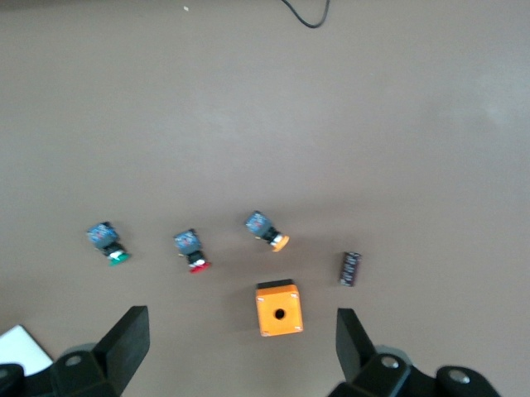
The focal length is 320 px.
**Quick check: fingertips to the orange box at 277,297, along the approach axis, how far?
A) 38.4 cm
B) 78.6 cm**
A

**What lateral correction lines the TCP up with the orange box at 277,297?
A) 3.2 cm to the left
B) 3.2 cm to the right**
B

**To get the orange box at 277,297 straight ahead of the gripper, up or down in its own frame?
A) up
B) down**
B

